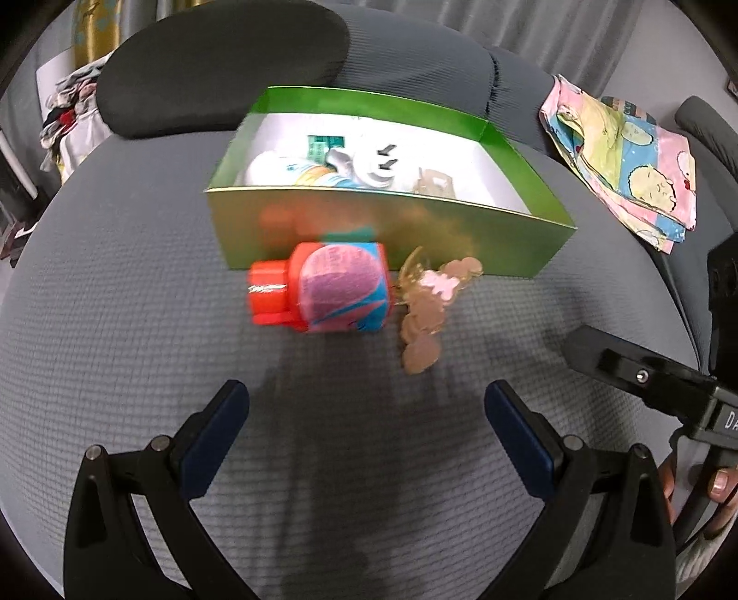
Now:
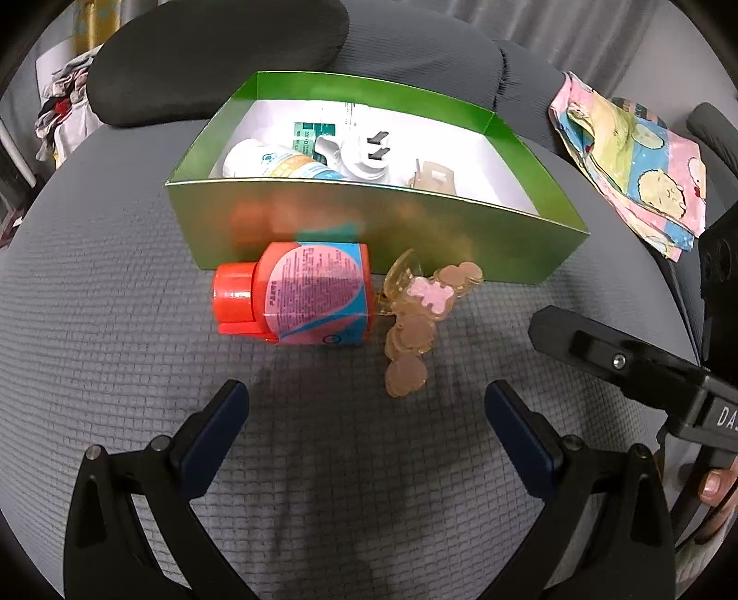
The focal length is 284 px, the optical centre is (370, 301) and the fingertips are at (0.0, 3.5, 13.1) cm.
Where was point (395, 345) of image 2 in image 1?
[411, 328]
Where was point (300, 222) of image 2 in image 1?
[323, 225]
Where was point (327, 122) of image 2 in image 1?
[337, 134]
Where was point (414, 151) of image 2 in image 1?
[417, 160]
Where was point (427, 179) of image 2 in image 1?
[430, 185]
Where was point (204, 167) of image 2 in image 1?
[232, 176]
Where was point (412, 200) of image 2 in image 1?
[419, 204]
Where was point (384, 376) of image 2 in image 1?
[402, 357]
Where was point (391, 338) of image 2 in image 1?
[407, 322]
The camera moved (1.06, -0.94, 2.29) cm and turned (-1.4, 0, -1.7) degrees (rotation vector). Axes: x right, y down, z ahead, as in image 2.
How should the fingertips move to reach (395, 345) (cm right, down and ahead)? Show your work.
In image 1: (411, 328)
Lens distortion: small
With the camera's turn undone = (411, 328) rotated by (1.4, 0, 1.7) degrees = (410, 322)
Disparity in y = 322 - 345 = -23 px
Pixels from centre = 322 - 301 = 21 px
Depth = (focal length * move down - pixels from centre * move ahead) / disparity = (284 * (-0.94) - 21 * 2.29) / (-23) = (-266.96 - 48.09) / (-23) = -315.05 / (-23) = 13.7 cm
Right of the camera = (x - centre x) * depth / focal length = (395 - 370) * 13.7 / 284 = 1.2 cm
Down from the camera = (y - centre y) * depth / focal length = (345 - 301) * 13.7 / 284 = 2.1 cm
Offset = (right, down, depth) - fingertips = (1.2, 2.1, 13.7) - (0.0, 3.5, 13.1) = (1.2, -1.4, 0.6) cm
Between the fingers? maybe
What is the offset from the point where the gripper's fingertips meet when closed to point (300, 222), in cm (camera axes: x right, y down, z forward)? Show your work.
In image 1: (323, 225)
Lens distortion: too large to triangulate
Depth by eye ≈ 13.6 cm
Right of the camera ≈ -3.5 cm
Down from the camera ≈ -4.0 cm
Offset = (right, down, depth) - fingertips = (-3.5, -4.0, 13.6) - (0.0, 3.5, 13.1) = (-3.5, -7.5, 0.5) cm
Between the fingers? no
